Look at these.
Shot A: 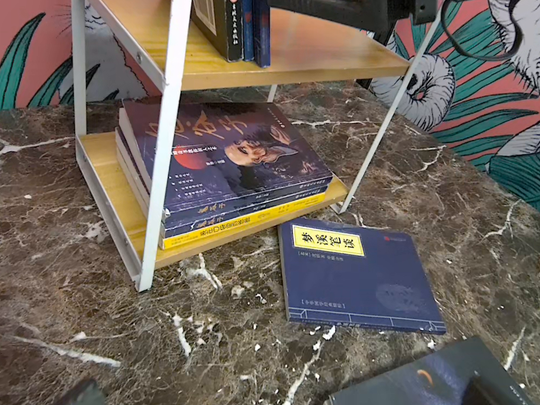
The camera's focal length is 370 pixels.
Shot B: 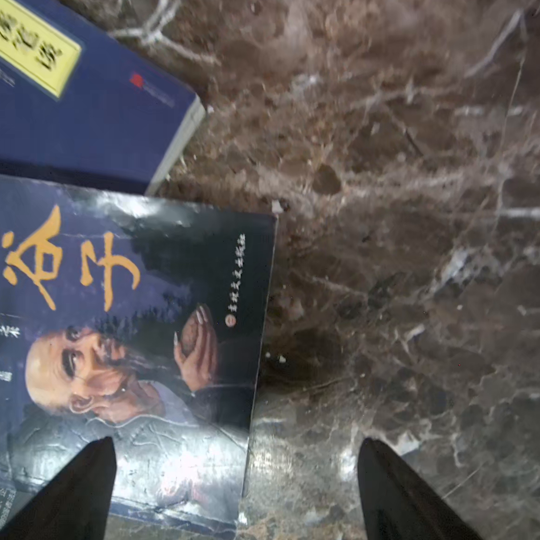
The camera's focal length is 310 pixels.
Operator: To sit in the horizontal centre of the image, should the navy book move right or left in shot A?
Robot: Left
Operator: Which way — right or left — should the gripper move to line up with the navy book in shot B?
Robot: Left
